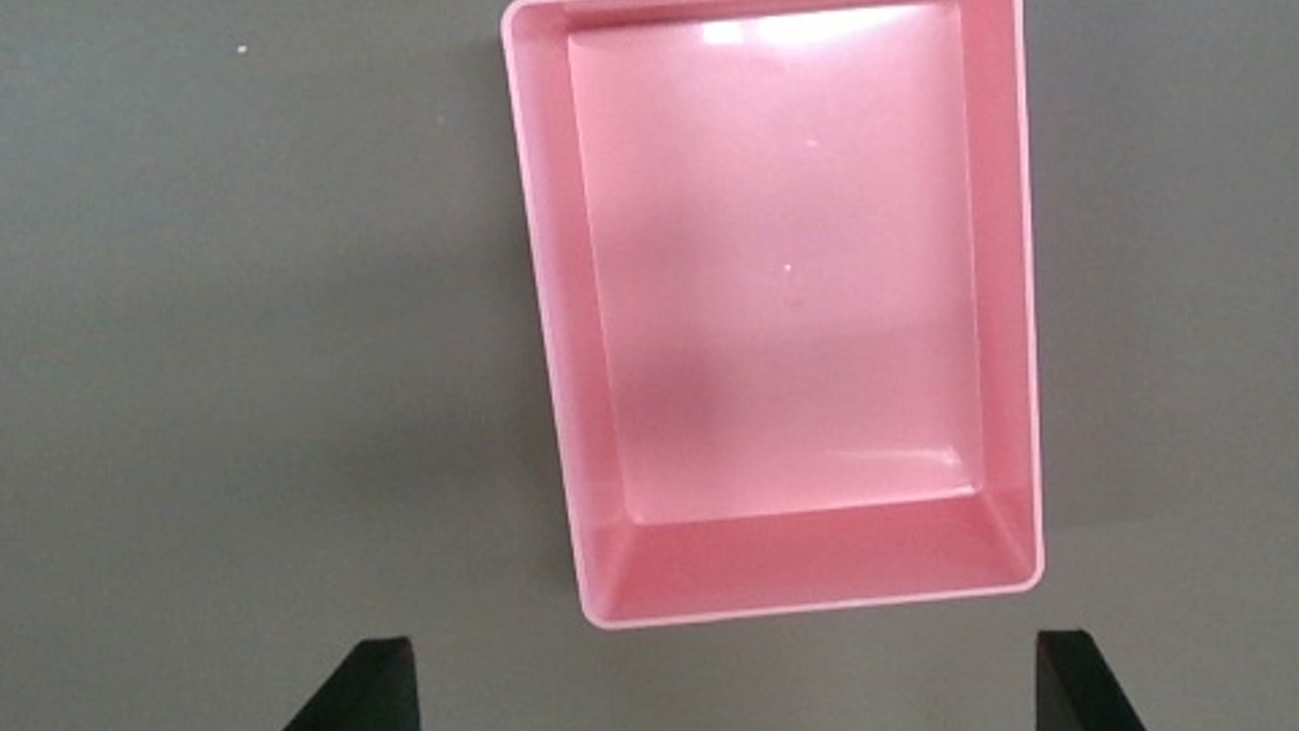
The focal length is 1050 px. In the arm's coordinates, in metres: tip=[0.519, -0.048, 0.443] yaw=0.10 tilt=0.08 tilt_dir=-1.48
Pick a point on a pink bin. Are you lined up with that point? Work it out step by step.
Pink bin: at (775, 163)
Going straight down, the gripper lands at: (769, 225)
Error right in the picture ≈ 0.004 m
Error up in the picture ≈ 0.036 m
Picture right, in the arm's axes = (cos(yaw), sin(yaw)) = (cos(0.10), sin(0.10)) = (0.995, 0.100)
Picture up, in the arm's axes = (-sin(yaw), cos(yaw)) = (-0.100, 0.995)
Move = error right × picture right + error up × picture up = 0.004 × (0.995, 0.100) + 0.036 × (-0.100, 0.995) = (0.000, 0.036) m
New position = tip + move = (0.519, -0.048) + (0.000, 0.036) = (0.519, -0.012) m
Length of the move = √(0.000² + 0.036²) = 0.036 m
Lined up (within 0.02 m)? 0.036 ≥ 0.02, so no
